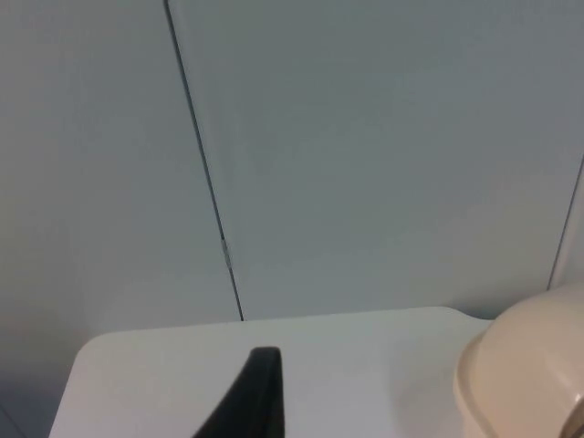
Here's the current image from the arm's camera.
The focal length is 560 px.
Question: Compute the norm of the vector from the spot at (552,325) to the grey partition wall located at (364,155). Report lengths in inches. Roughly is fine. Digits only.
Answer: 10

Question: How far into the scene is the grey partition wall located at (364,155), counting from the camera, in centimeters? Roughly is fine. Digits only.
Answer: 58

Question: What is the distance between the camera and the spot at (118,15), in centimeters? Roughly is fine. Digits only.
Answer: 48

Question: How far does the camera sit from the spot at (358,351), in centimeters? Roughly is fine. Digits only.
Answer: 69

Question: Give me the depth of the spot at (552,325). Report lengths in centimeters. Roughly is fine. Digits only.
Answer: 42

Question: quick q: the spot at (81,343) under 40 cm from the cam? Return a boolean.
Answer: False

